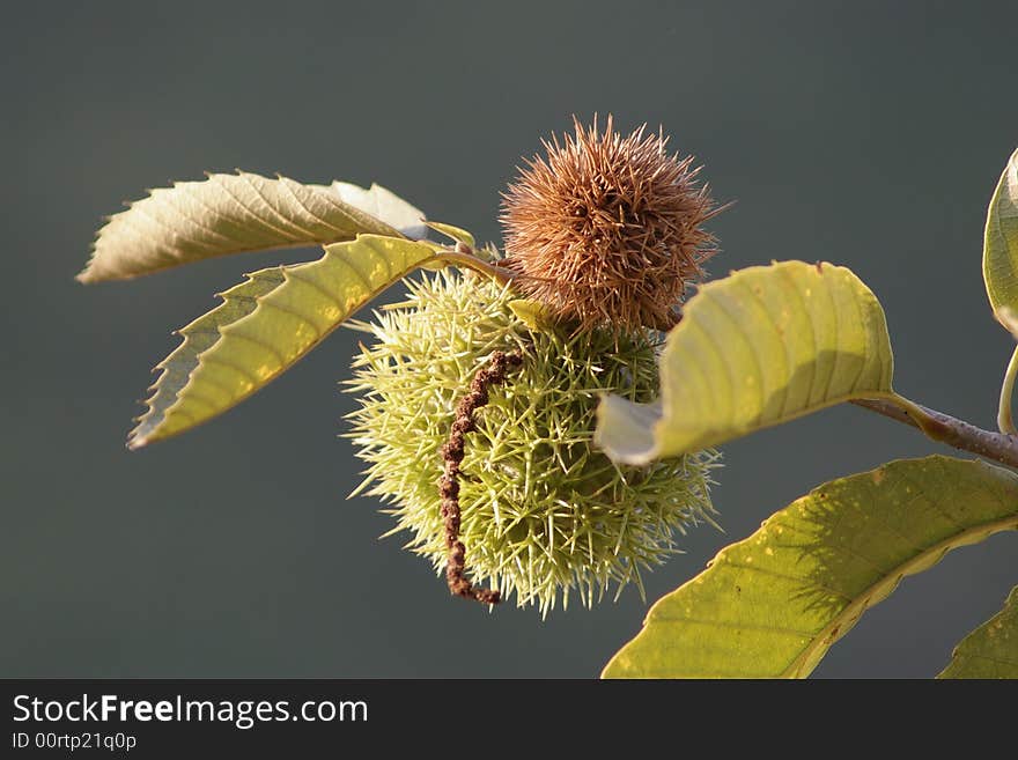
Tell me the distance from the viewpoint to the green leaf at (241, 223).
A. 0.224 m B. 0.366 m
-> B
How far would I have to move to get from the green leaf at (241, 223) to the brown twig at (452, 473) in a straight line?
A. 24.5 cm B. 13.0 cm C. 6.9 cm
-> C
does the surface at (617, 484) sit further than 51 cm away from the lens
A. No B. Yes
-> A
